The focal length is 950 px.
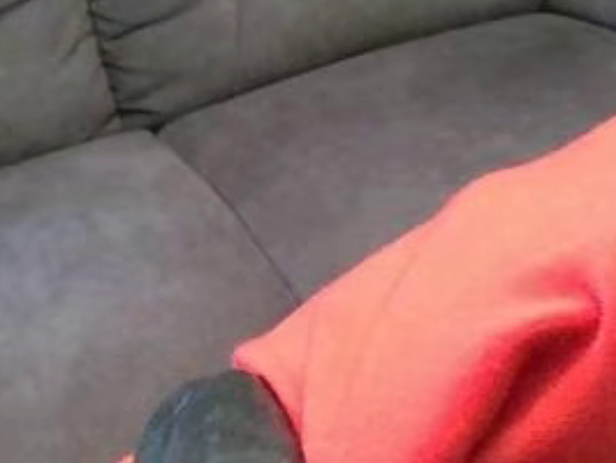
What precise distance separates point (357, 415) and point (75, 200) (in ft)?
2.352

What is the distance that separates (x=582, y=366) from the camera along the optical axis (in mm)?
61

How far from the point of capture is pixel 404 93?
0.857m

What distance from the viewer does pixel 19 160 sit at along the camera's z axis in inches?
34.00

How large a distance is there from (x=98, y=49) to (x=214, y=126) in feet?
0.444

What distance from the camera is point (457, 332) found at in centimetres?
6.5

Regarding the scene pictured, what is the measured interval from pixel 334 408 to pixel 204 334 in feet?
1.750

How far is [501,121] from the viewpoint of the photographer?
789 mm

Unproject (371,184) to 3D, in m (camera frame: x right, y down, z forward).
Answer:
(0.047, -0.034, 0.730)

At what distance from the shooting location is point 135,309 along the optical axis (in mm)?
615

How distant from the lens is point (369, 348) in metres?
0.073

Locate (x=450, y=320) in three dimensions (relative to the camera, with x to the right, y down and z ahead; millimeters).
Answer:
(10, 6, 66)

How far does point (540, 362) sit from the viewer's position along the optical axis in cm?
6.3

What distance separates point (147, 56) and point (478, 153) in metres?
0.343

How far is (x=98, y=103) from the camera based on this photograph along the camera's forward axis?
90.2cm

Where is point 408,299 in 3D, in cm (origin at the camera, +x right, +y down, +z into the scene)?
(0.8, 0.5, 7.3)

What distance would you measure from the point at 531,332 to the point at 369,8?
920 mm
